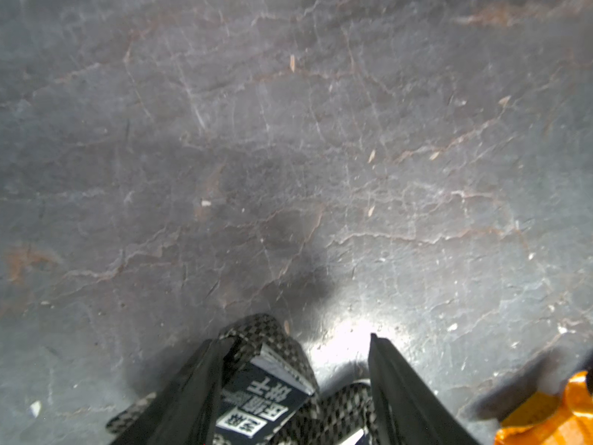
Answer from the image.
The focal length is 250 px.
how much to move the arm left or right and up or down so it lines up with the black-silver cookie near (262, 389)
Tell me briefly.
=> Roughly 11 mm left and 11 mm down.
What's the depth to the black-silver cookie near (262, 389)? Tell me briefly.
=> Somewhere near 96 mm.
